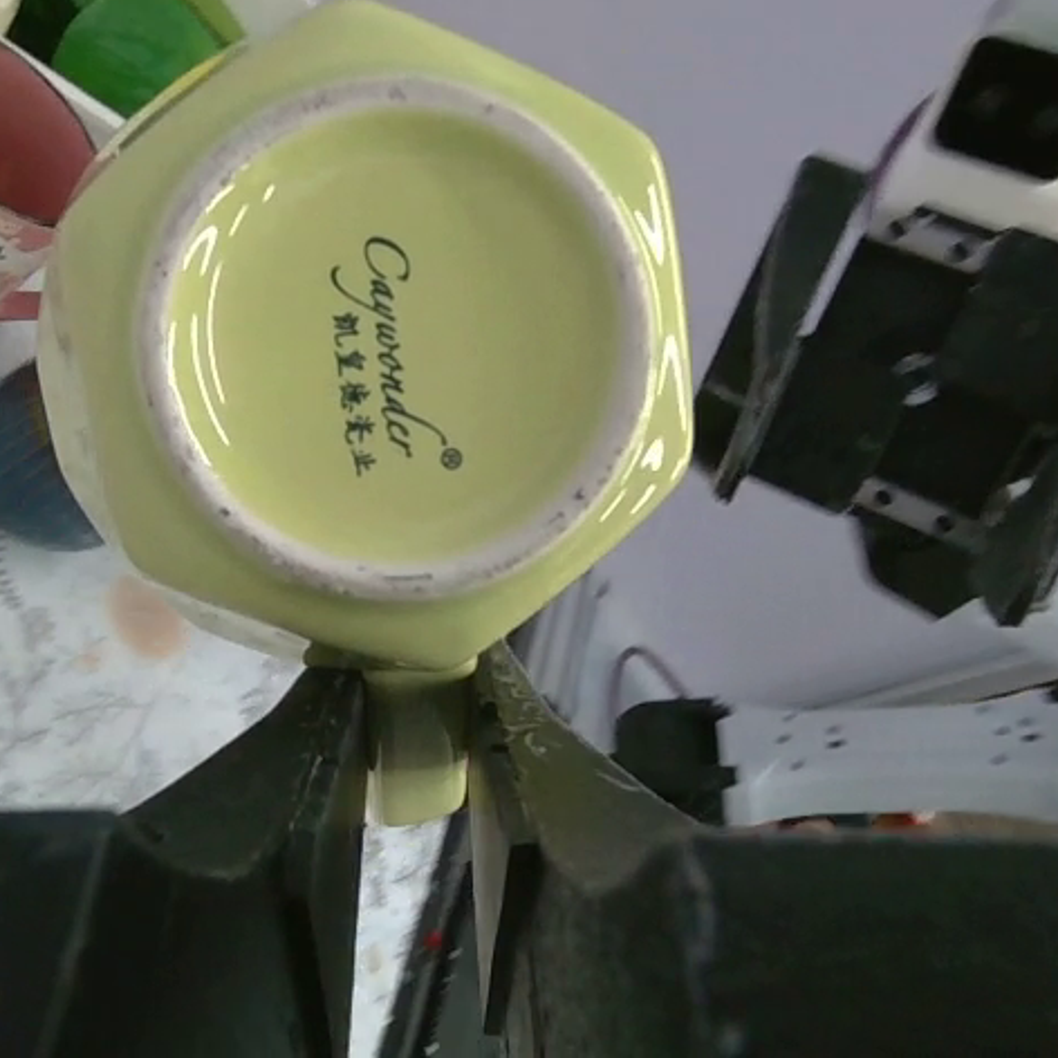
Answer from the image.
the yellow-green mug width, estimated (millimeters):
63
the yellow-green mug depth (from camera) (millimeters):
93
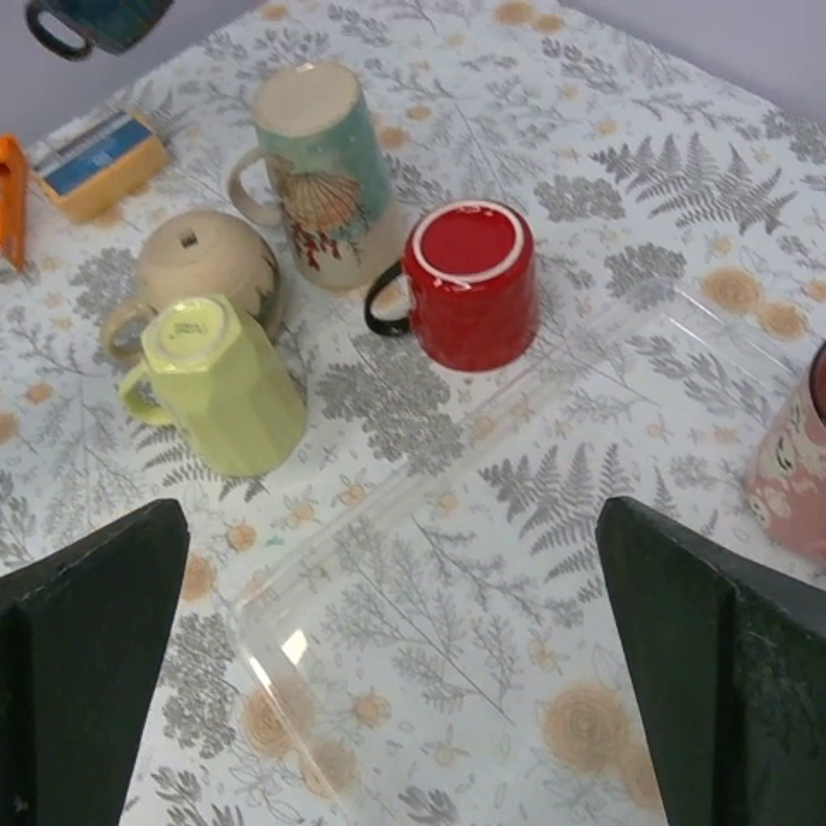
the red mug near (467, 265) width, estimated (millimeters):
100
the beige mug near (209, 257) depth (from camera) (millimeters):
494
